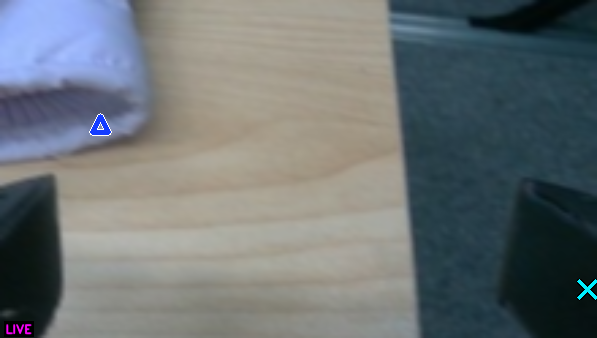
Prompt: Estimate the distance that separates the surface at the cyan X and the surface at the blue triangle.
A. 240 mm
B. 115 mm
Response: B

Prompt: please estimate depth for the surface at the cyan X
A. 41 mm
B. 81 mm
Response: B

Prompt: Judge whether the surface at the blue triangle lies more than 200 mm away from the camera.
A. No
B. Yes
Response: A

